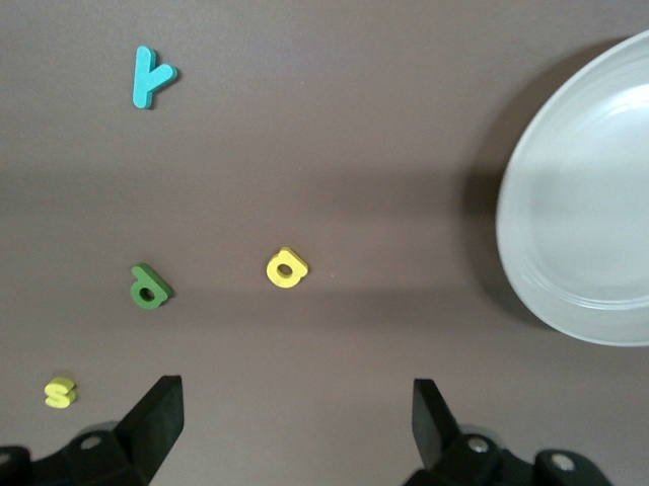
Input: Depth of the spot at 192,105 from the viewer in millimetres?
Output: Around 246 mm.
Input: If I drew a straight line from the spot at 185,189 to the spot at 531,403, how long would it be in millimetres?
Output: 314 mm
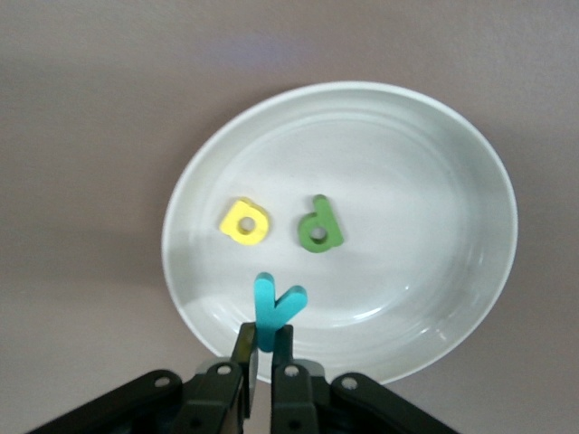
Input: Depth of the spot at 305,222 from the viewer in millimetres?
Output: Around 205 mm.
Input: If I drew a straight line from the spot at 467,412 to the spot at 474,202, how long would it be in millimetres?
Output: 199 mm
